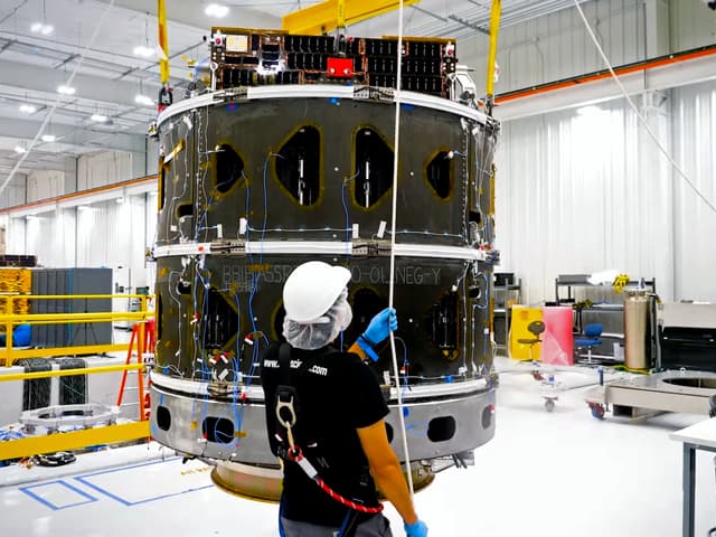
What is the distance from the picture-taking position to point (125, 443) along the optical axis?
7826mm

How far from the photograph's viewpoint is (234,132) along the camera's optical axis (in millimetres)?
3445

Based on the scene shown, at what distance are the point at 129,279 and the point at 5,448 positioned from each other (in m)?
16.4

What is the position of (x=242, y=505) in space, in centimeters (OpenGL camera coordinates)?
(-80, -164, -453)

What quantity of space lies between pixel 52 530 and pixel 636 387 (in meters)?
5.67

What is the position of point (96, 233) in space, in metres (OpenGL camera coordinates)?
(-9.56, 1.29, -24.06)

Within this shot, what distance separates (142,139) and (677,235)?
15.5 meters

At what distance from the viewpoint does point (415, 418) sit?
338cm

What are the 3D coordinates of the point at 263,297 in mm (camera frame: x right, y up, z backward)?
(-491, -148, -3402)

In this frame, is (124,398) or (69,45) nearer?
(124,398)

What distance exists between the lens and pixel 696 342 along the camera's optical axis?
956 cm

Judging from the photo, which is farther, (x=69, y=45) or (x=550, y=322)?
(x=69, y=45)

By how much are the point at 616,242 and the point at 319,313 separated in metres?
11.1

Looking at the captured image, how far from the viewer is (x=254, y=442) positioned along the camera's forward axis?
3300mm

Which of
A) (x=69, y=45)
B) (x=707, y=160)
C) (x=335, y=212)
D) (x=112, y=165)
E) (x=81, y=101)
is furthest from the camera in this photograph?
(x=112, y=165)

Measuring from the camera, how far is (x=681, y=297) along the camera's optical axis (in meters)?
11.3

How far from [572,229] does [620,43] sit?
3.54 metres

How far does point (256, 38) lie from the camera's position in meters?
3.62

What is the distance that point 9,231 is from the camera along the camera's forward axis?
2921 cm

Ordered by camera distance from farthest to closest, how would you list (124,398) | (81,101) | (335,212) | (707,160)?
(81,101)
(707,160)
(124,398)
(335,212)

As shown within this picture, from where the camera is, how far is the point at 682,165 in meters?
11.4

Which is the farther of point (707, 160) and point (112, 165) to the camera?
point (112, 165)

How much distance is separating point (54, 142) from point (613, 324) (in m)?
18.1
